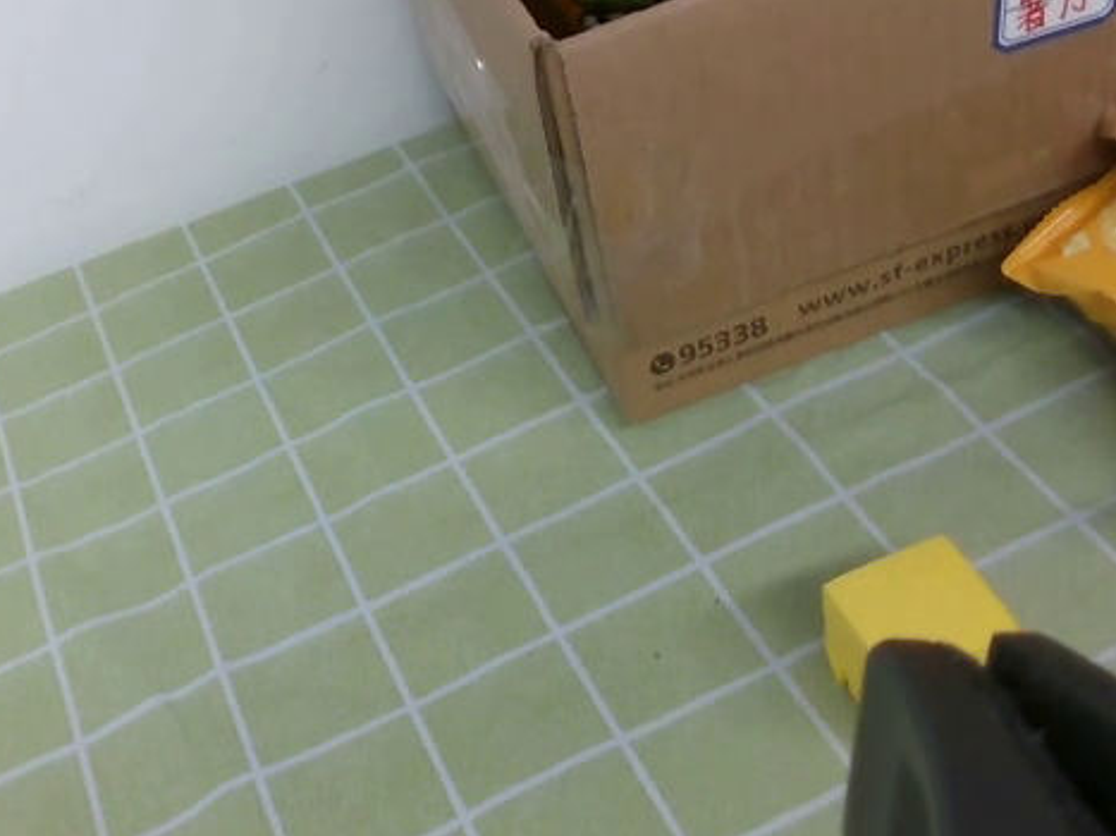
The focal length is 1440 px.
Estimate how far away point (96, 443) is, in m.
0.565
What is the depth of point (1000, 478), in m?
0.451
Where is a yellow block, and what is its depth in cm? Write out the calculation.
Position in the image: (921, 593)
Endpoints: (826, 643), (989, 589)
Size in the image = √((989 - 826)² + (643 - 589)²) = 172 px
True size ≈ 4.7 cm
Depth = focal length · true size / size in the image = 1440 · 4.7 / 172 = 39.3 cm
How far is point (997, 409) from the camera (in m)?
0.471
